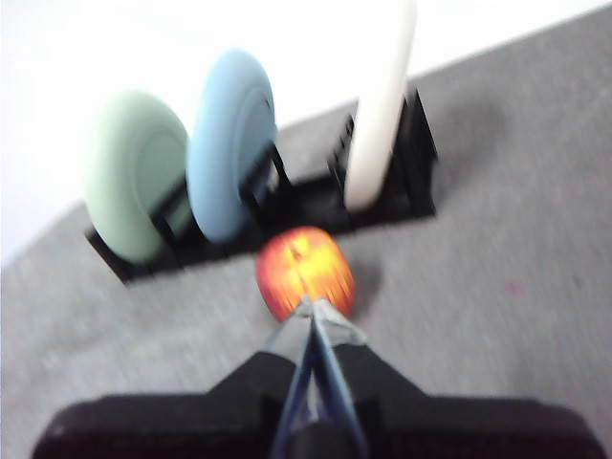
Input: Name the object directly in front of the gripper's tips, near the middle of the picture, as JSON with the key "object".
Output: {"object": "apple"}
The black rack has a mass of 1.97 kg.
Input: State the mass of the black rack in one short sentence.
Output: The black rack has a mass of 1.97 kg.
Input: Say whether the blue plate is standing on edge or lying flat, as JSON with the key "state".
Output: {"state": "standing on edge"}
Input: distance camera the apple @ (304, 271)
Reply in plain English.
Output: It's about 29.7 cm away.
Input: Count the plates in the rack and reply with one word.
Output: Three
